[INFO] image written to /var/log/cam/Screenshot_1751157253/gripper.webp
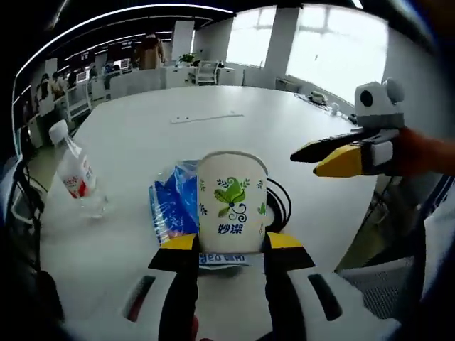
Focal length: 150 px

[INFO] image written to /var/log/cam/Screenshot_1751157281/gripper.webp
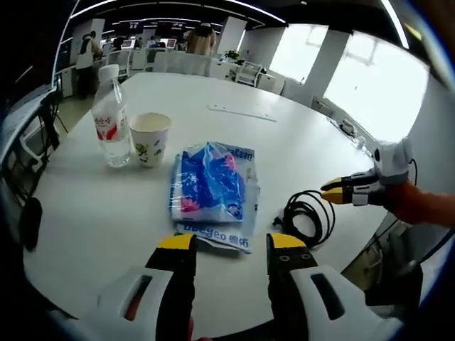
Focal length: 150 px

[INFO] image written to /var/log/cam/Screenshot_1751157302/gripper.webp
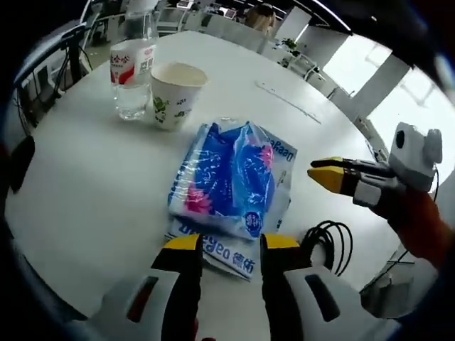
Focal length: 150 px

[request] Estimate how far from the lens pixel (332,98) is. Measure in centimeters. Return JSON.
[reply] {"result_cm": 113.4}
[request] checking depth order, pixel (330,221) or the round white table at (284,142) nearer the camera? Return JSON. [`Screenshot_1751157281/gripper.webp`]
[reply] {"result": "pixel (330,221)"}
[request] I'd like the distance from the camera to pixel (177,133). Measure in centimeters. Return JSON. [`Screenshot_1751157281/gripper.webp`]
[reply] {"result_cm": 33.8}
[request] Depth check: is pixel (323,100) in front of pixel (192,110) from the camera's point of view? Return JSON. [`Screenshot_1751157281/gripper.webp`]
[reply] {"result": false}
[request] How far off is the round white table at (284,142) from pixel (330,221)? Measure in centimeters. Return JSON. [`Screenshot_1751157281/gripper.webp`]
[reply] {"result_cm": 29.0}
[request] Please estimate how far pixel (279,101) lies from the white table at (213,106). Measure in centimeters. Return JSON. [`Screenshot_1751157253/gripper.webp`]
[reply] {"result_cm": 52.3}
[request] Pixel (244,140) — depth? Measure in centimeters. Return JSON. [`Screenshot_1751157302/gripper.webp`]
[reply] {"result_cm": 18.3}
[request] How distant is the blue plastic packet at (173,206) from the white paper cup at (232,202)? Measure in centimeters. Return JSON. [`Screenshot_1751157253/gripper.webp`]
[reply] {"result_cm": 15.0}
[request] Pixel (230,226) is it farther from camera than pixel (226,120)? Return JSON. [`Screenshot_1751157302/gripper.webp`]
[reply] {"result": false}
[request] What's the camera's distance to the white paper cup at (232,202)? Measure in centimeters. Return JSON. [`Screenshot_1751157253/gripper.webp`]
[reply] {"result_cm": 9.5}
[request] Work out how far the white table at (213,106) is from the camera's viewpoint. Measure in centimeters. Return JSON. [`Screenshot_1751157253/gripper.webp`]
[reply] {"result_cm": 62.6}
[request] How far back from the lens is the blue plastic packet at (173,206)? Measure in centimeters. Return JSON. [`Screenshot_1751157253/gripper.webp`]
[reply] {"result_cm": 21.0}
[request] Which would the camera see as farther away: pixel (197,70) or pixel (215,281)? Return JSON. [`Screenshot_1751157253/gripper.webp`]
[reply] {"result": "pixel (197,70)"}
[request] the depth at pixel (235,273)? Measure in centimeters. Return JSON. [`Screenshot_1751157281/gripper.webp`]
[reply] {"result_cm": 16.2}
